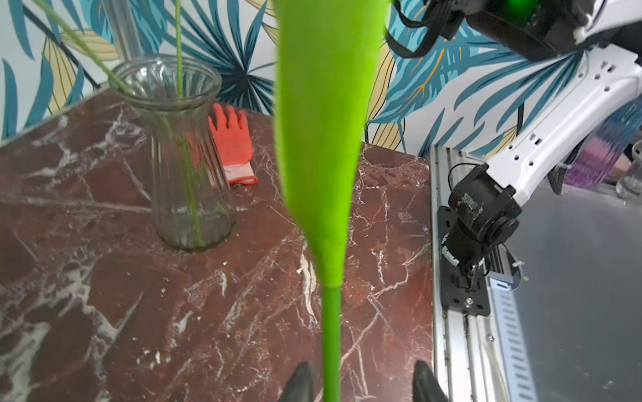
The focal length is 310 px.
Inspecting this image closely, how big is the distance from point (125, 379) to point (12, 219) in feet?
0.930

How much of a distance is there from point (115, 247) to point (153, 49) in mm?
525

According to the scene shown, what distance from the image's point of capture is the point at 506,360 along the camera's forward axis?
1.233 feet

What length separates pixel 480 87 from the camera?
2.014 feet

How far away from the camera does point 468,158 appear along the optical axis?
27.61 inches

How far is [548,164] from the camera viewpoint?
1.150 feet

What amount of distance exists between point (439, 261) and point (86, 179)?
0.570 meters

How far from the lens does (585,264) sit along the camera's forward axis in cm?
49.7

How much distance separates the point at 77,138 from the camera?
593 mm

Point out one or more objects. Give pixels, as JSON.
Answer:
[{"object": "leaf", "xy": [327, 92]}]

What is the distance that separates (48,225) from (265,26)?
0.493 meters

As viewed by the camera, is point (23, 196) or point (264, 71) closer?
point (23, 196)

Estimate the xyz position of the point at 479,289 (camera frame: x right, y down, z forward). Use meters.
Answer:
(0.242, 0.126, 0.437)

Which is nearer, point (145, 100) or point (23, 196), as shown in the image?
point (145, 100)

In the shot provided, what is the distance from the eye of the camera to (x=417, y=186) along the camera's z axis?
23.88 inches

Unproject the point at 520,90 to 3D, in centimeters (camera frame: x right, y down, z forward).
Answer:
(42.5, -22.0, 59.8)

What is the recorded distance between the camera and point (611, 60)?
1.020 feet

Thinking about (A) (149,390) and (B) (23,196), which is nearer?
(A) (149,390)
